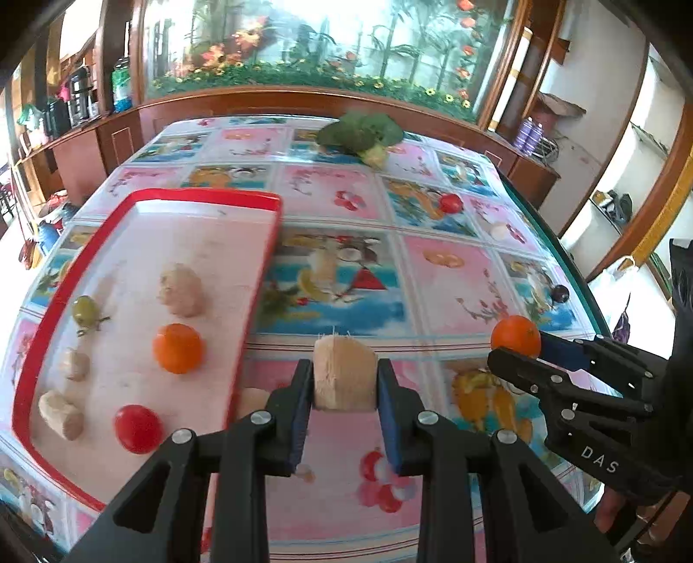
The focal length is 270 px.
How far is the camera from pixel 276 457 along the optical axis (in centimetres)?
6.4

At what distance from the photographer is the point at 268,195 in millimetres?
241

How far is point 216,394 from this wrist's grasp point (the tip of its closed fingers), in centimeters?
8.9

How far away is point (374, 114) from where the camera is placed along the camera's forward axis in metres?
0.356

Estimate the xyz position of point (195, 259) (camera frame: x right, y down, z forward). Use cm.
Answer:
(-13.4, -3.5, 21.4)

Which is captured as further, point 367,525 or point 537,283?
point 537,283

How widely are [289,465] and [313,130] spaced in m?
0.517

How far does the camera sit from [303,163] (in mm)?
357

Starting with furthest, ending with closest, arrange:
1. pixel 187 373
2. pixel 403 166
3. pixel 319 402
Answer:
pixel 403 166
pixel 187 373
pixel 319 402

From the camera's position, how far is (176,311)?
0.556 feet

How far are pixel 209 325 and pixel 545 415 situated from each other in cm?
21.8

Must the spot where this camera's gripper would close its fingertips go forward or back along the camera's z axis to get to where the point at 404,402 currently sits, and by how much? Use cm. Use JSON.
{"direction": "back", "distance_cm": 4.5}

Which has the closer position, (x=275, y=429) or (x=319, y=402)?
(x=275, y=429)

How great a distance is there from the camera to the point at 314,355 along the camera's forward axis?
0.106 m

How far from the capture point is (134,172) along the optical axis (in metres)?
0.288

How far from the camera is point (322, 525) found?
0.115 m

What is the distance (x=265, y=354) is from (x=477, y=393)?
16.8cm

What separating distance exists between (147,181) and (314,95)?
3.144ft

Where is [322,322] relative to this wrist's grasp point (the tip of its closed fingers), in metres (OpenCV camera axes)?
(-0.015, -0.016, 0.073)

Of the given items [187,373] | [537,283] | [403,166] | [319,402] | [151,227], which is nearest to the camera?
[319,402]

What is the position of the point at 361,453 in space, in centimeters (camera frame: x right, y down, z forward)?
(1.2, 9.9, 14.9)

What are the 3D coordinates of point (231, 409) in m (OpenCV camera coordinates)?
(-0.060, 0.060, 0.126)

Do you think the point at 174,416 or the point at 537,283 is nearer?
the point at 174,416

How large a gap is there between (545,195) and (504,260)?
149.4 centimetres

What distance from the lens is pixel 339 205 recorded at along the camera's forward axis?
0.301 metres

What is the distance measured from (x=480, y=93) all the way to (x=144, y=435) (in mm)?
1650

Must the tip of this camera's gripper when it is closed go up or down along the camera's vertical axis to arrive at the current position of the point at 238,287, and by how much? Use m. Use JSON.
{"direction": "up", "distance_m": 0.043}
